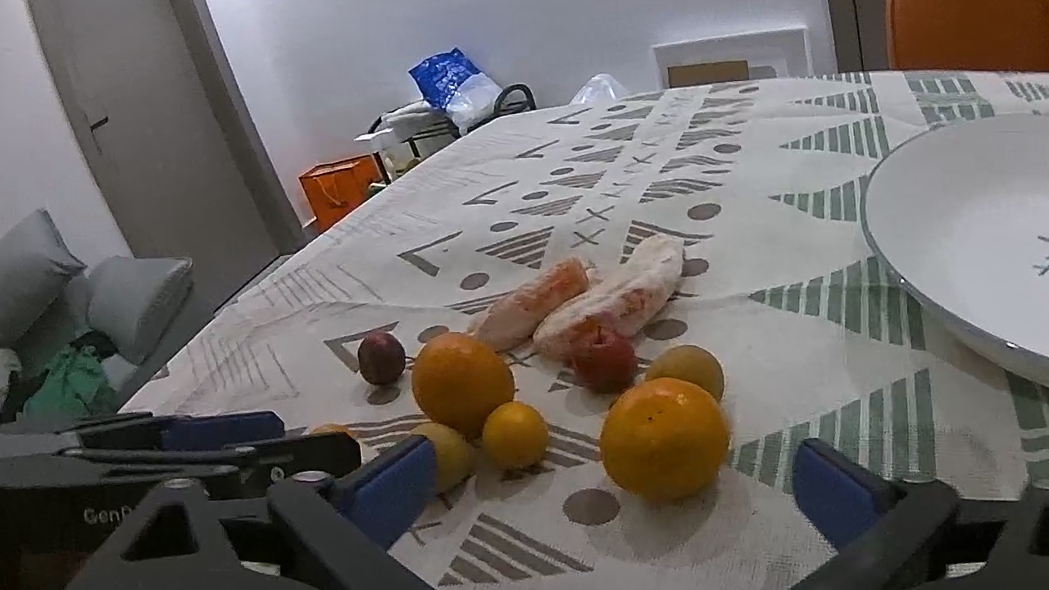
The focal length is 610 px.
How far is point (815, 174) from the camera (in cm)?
33.9
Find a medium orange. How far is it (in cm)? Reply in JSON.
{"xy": [665, 437], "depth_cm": 17.4}
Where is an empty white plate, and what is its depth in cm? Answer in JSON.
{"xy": [1005, 239], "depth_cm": 23.9}
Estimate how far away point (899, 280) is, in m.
0.186
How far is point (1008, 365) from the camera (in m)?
0.160
